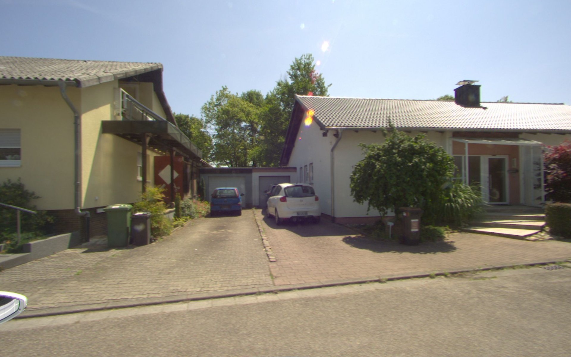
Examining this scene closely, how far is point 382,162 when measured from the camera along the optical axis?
26.4ft

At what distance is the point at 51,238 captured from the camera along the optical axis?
687cm

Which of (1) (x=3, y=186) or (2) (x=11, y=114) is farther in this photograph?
(2) (x=11, y=114)

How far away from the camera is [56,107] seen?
7.92 m

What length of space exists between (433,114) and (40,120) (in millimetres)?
14789

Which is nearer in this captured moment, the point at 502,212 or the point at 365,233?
the point at 365,233

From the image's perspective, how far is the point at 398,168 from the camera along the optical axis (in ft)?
25.6

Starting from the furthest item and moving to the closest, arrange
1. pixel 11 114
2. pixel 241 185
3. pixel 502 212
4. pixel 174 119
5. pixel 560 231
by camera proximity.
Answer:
pixel 241 185 > pixel 174 119 > pixel 502 212 > pixel 560 231 > pixel 11 114

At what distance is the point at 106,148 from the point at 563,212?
13704mm

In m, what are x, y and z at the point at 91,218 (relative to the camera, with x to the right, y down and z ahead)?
(-5.74, 0.97, 8.63)

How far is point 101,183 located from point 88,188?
770mm

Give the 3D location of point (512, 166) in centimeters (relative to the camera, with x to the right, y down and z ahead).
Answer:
(975, -73, 1258)

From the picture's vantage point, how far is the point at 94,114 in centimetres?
858

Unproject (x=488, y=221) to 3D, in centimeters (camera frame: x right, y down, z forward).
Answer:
(686, 121, 989)

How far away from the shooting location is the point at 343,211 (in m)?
11.5

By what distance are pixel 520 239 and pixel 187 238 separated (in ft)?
30.9

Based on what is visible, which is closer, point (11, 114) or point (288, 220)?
point (11, 114)

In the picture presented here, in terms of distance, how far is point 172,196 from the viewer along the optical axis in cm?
1295

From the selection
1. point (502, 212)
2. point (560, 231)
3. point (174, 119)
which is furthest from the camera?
point (174, 119)

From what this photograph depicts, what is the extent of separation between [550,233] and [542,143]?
158 inches

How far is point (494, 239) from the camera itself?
8.06 meters

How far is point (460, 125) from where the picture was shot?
463 inches

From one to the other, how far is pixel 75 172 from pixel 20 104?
7.23 feet
